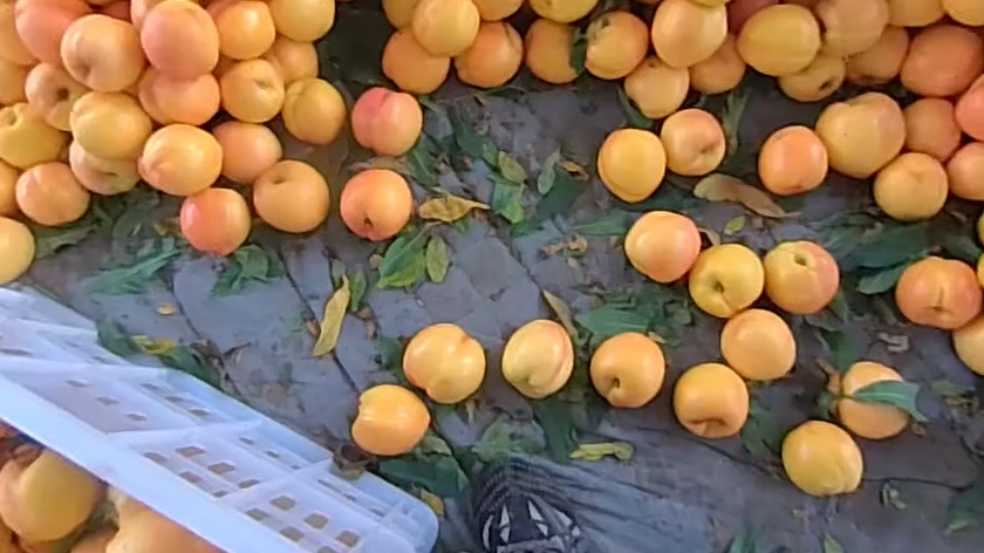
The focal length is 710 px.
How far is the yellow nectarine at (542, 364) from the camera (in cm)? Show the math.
Edges: (536, 319), (536, 399)
True span ≈ 7.4 cm
Apparent span = 399 − 319 = 80 px
Depth = focal length × true span / apparent span = 710 × 7.4 / 80 = 65.7 cm
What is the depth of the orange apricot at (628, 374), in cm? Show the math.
Edges: (589, 370), (666, 370)
True span ≈ 7.1 cm
Apparent span = 666 − 589 = 77 px
Depth = focal length × true span / apparent span = 710 × 7.1 / 77 = 65.5 cm
